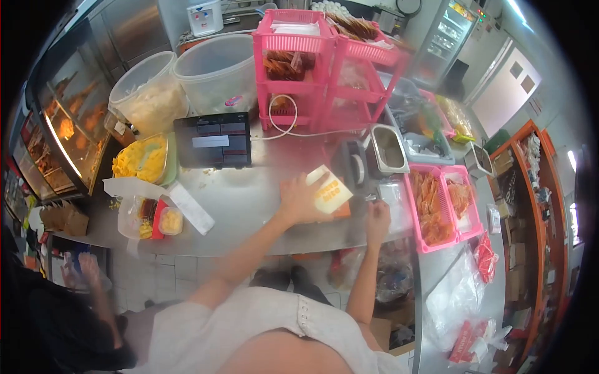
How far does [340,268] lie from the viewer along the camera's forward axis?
749 millimetres

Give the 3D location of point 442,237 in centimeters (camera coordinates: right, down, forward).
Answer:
(46.8, 14.3, 47.3)

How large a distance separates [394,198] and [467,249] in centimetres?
41.3

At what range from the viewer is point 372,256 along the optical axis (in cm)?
40.7

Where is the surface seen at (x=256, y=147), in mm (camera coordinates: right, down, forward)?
(-133, -154, 618)

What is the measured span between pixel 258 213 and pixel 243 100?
1.229ft

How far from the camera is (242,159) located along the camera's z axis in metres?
0.559

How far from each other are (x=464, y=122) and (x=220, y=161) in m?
1.160

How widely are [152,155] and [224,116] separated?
27.9 cm

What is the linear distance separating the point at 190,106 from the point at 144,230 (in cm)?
51.5

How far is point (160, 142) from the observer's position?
21.59 inches

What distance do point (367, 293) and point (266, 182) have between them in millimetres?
421

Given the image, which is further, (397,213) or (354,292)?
(397,213)

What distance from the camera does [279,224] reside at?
1.266 ft

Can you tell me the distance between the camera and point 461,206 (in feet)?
1.792

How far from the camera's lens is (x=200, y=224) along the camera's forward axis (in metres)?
0.491

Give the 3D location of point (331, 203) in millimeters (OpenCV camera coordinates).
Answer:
(80, 24, 435)

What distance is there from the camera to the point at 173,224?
0.454 meters

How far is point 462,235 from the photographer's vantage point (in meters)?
0.470

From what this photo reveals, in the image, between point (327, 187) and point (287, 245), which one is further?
point (287, 245)
